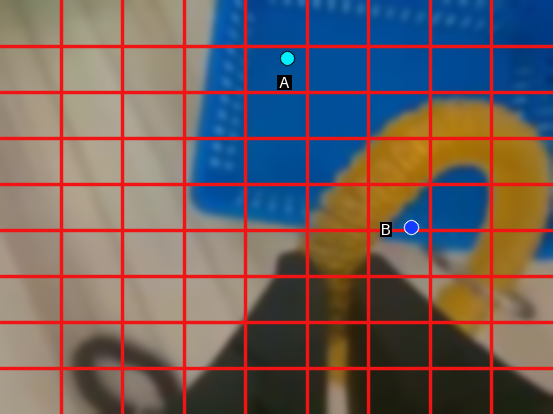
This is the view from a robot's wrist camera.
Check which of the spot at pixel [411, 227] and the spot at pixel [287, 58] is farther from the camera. The spot at pixel [287, 58] sits farther back.
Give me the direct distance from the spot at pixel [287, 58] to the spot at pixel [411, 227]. Just about 10.5 cm.
